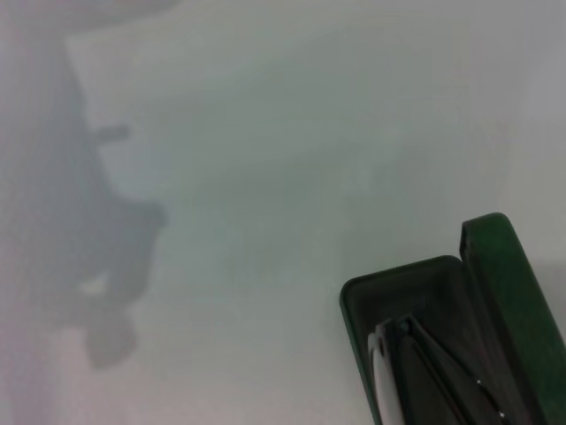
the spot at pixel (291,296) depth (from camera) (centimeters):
26
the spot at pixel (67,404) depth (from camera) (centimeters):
24
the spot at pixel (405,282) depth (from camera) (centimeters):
26
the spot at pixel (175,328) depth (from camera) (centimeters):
25
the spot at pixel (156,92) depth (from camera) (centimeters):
29
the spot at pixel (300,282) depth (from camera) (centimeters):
26
